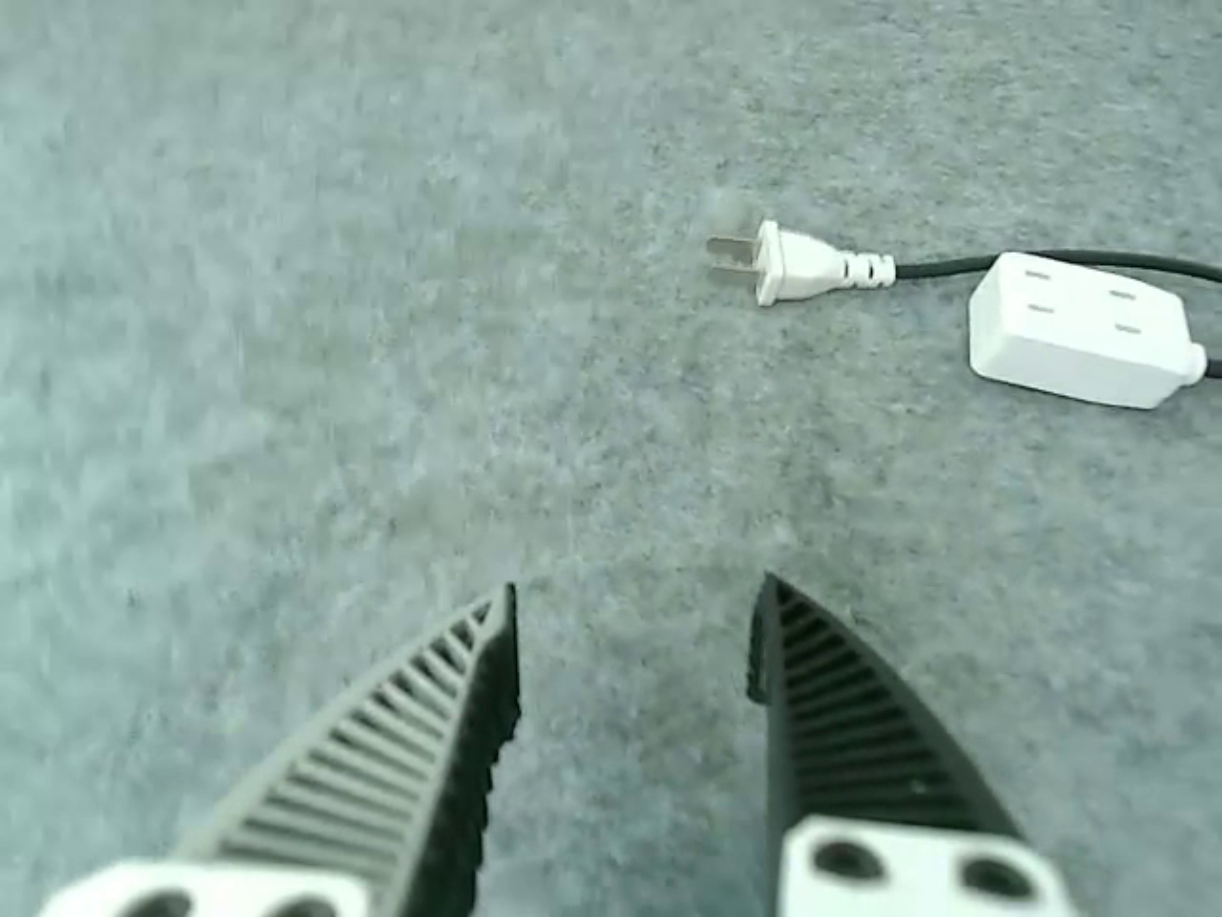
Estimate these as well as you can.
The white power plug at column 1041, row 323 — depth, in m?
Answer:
about 0.210 meters
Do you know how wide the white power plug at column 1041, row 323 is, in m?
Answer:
about 0.033 meters
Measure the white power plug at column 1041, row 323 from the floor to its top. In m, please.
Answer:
about 0.023 meters
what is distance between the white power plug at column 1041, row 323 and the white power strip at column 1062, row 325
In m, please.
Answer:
about 0.005 meters
